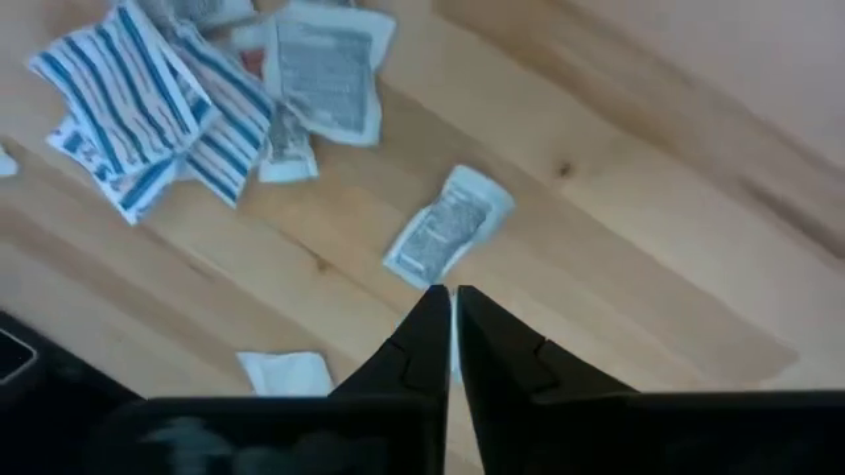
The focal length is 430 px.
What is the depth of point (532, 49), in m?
0.15
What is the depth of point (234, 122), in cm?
17.7
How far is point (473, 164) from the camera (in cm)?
17.0
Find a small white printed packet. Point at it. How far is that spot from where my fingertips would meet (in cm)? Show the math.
Where the fingertips would meet: at (461, 309), depth ≈ 10.9 cm
Small white printed packet: at (449, 238), depth ≈ 18.3 cm
Forward = object depth - fingertip depth = 18.3 - 10.9 = 7.4 cm
Right of the fingertips ≈ 0.2 cm
Down from the fingertips ≈ -1.8 cm
Total distance = √(forward² + right² + down²) = √(7.4² + 0.2² + (-1.8)²) = 7.6 cm
